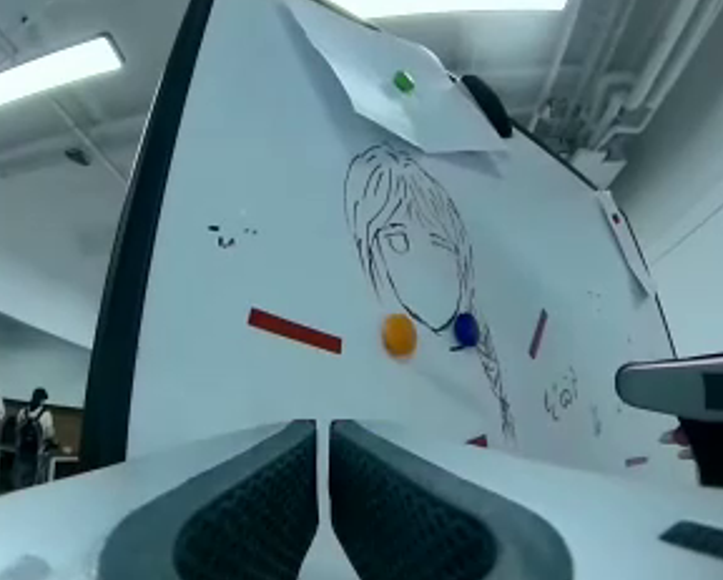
### Could you check which is nearer to the camera, the blue magnet @ (463,332) or point (510,310)?
the blue magnet @ (463,332)

### Is the gap between the camera and the orange magnet @ (400,337) smaller than 0.4m? Answer yes or no.
yes

### Seen from the camera, which is farther off, point (508,300) or point (219,423)?
point (508,300)

### Which would the camera see as farther away: point (498,375) or point (109,121)?
point (109,121)

### What's the as-the-crow-flies distance from point (109,121) to the blue magnet @ (463,332)? Round it.
3.63m

